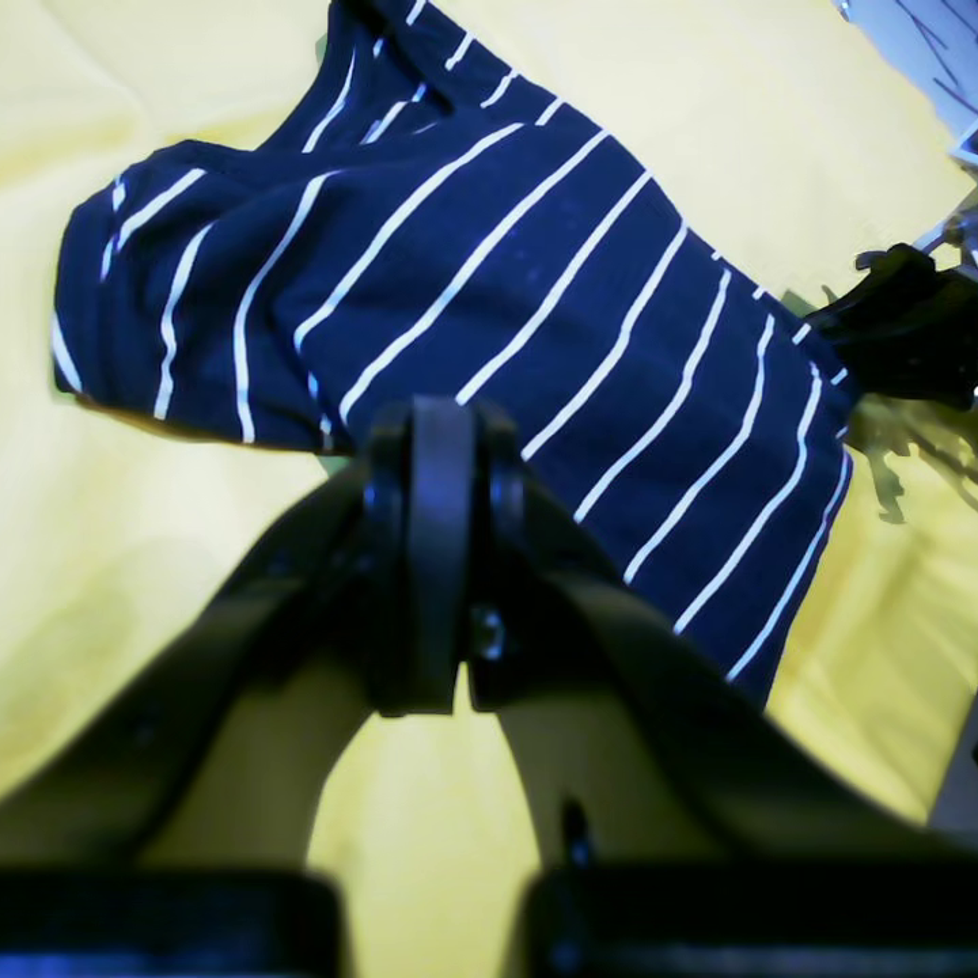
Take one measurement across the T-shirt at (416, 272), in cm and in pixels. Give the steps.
Physical span ≈ 33.1 cm
Edge pixels: (152, 154), (850, 466)
Span in pixels = sqrt((850 - 152)^2 + (466 - 154)^2) = 765 px
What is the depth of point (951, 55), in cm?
66.7
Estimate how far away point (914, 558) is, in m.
0.358
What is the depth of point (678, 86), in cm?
44.3
